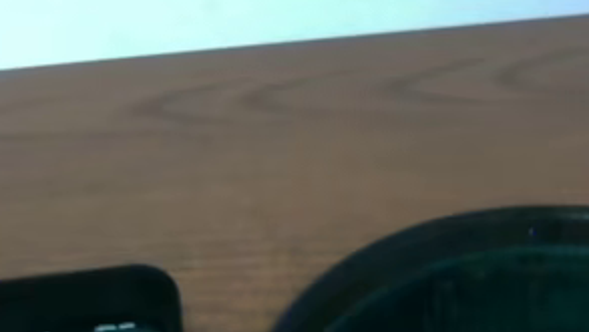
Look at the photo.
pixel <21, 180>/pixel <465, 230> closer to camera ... pixel <465, 230>
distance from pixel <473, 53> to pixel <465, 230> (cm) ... 26
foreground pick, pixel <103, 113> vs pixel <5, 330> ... pixel <5, 330>
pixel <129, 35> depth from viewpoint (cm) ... 59
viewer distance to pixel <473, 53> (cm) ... 60
